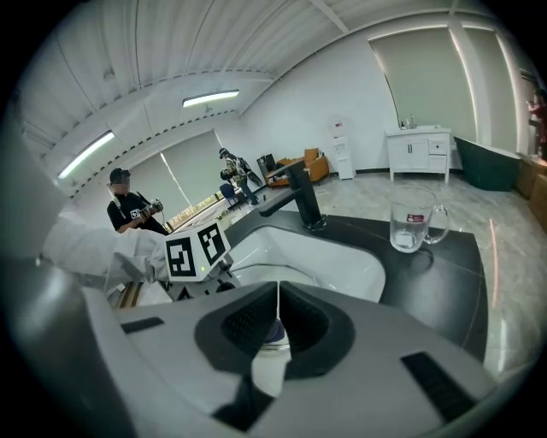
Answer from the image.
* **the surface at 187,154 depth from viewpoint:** 3086 mm
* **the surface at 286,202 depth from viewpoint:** 292 mm
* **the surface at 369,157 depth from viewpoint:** 2146 mm
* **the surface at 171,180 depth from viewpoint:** 2964 mm
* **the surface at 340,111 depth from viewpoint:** 1962 mm
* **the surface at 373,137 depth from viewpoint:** 1869 mm
